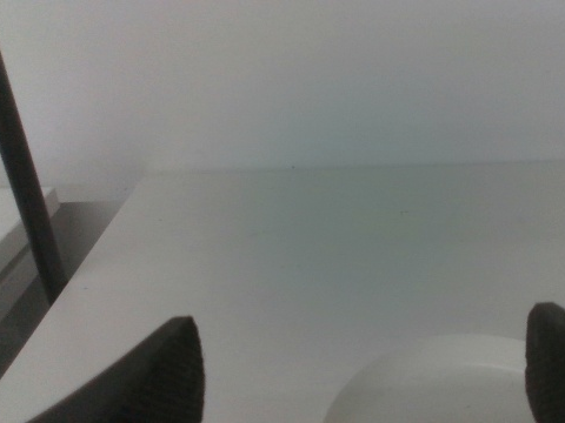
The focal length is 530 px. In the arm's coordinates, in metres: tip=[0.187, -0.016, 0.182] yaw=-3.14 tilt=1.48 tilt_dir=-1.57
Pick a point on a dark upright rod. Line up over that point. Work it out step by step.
Dark upright rod: at (18, 153)
Spot straight below the gripper: below the picture
Gap right in the picture ≈ -0.262 m
Gap up in the picture ≈ 0.302 m
Picture right, in the arm's axes = (cos(yaw), sin(yaw)) = (cos(-3.14), sin(-3.14)) = (-1.000, -0.002)
Picture up, in the arm's axes = (-sin(yaw), cos(yaw)) = (0.002, -1.000)
Move = gap right · picture right + gap up · picture up = -0.262 · (-1.000, -0.002) + 0.302 · (0.002, -1.000) = (0.263, -0.301) m
New position = tip + move = (0.187, -0.016) + (0.263, -0.301) = (0.450, -0.317) m
Distance to move = √(0.263² + (-0.301)²) = 0.400 m
Lined up already (within 0.02 m)? 0.400 ≥ 0.02, so no
